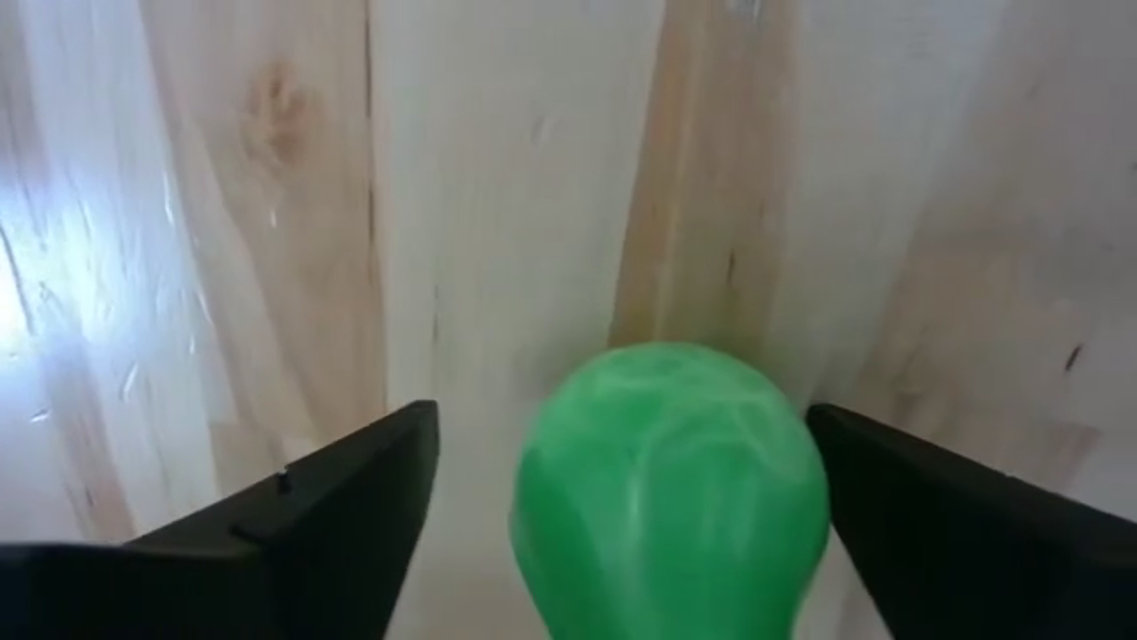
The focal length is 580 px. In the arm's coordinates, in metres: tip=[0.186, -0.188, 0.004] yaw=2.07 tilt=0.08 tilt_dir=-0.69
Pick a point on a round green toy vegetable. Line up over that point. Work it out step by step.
Round green toy vegetable: pixel (672, 498)
Spot straight below the gripper: (627, 426)
Error right in the image: about 0.006 m
Error up in the image: about 0.003 m
Image right, in the arm's axes = (cos(yaw), sin(yaw)) = (cos(2.07), sin(2.07)) = (-0.479, 0.878)
Image up, in the arm's axes = (-sin(yaw), cos(yaw)) = (-0.878, -0.479)
Move = error right * image right + error up * image up = 0.006 * (-0.479, 0.878) + 0.003 * (-0.878, -0.479) = (-0.006, 0.004) m
Target = tip + move = (0.186, -0.188) + (-0.006, 0.004) = (0.180, -0.184) m
Length of the move = sqrt((-0.006)^2 + 0.004^2) = 0.007 m
Lined up before moving (within 0.02 m)? 0.007 < 0.02, so yes
